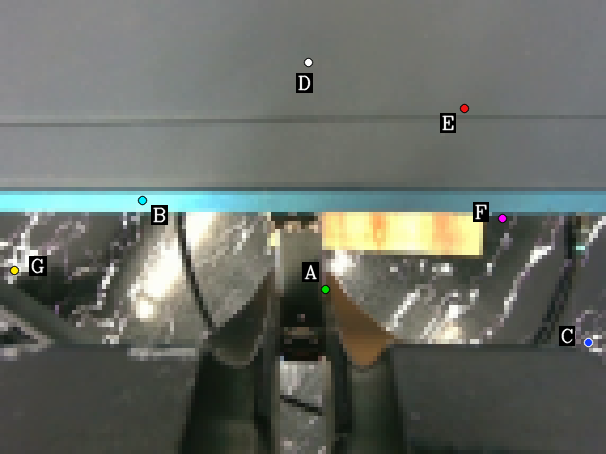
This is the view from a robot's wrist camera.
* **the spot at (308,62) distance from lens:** 0.080m
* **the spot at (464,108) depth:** 0.079m
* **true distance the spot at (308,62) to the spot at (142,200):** 0.048m
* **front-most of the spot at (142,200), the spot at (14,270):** the spot at (142,200)
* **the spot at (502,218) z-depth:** 0.393m
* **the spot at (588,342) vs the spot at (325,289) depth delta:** 0.277m
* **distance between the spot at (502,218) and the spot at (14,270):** 0.541m
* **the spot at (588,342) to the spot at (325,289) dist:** 0.420m
